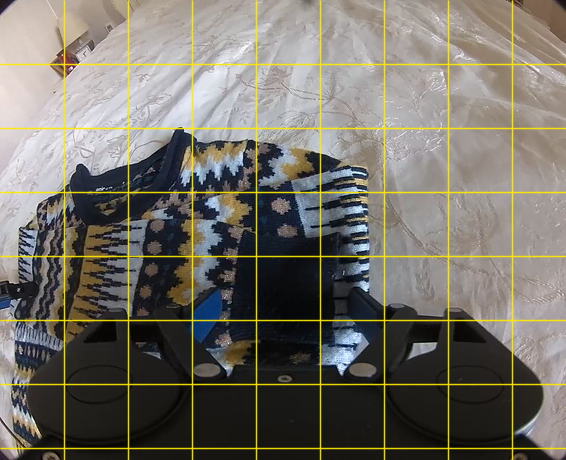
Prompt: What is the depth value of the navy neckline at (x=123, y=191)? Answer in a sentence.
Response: It's about 0.23 meters away.

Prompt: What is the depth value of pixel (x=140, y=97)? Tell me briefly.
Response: 0.33 meters from the camera.

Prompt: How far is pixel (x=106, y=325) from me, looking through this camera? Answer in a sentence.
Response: It's 0.07 meters away.

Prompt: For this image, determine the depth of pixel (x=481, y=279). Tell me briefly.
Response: Approximately 0.12 meters.

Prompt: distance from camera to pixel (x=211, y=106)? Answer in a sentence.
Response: Its depth is about 0.26 meters.

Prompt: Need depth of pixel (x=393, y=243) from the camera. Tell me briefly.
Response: 0.15 meters or so.

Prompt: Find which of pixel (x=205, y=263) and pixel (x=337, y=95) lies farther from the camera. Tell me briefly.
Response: pixel (x=337, y=95)

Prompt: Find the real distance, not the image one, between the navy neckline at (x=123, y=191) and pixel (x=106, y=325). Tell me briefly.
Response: ~0.21 meters

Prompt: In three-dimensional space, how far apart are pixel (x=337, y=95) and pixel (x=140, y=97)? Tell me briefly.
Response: Somewhere around 0.31 meters.

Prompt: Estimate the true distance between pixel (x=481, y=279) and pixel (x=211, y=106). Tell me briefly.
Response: Looks like 0.29 meters.

